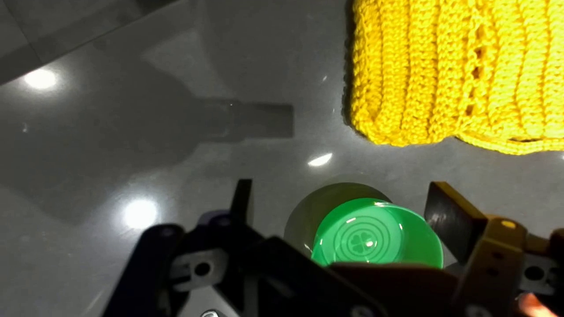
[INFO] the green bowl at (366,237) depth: 32.6 centimeters.
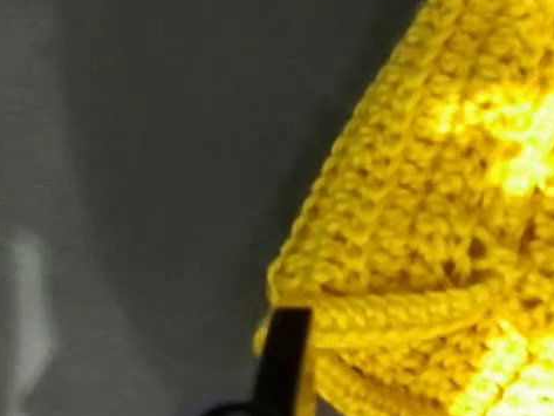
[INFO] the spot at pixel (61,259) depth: 29.3 centimeters.
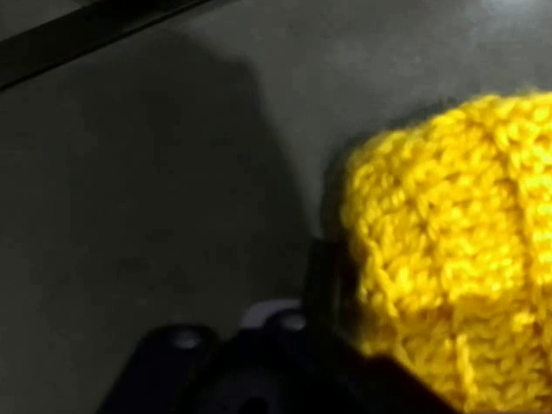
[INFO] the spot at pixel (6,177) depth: 16.4 centimeters.
